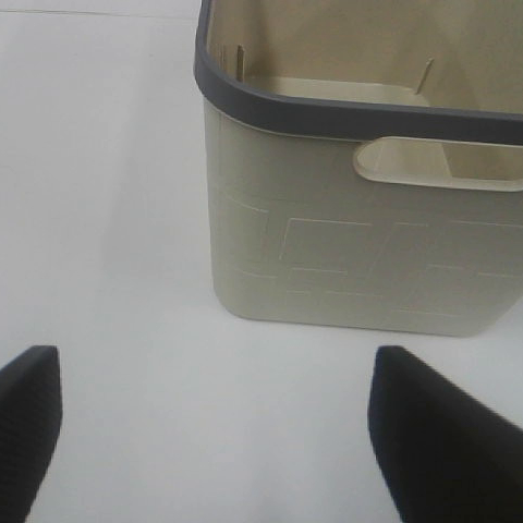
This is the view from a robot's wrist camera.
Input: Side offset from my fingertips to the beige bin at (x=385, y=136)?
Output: It comes to 7.9cm to the right.
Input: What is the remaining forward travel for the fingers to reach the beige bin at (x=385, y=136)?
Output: 14.5cm ahead.
